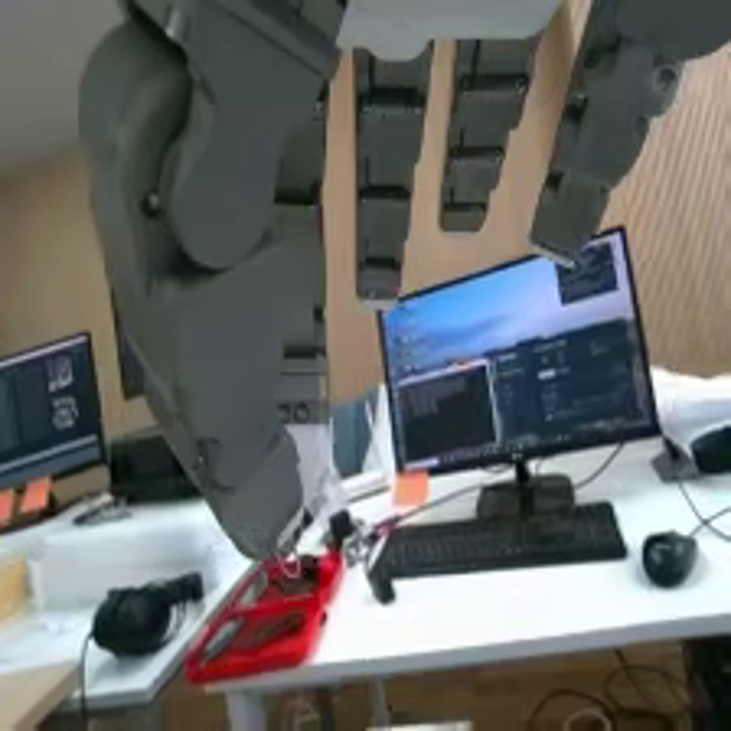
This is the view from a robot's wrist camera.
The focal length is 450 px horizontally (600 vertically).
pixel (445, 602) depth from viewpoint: 72.2 cm
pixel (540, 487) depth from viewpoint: 97.9 cm
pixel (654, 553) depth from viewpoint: 63.2 cm
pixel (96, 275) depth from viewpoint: 299.1 cm
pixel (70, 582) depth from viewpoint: 104.8 cm
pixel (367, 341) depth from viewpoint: 276.0 cm
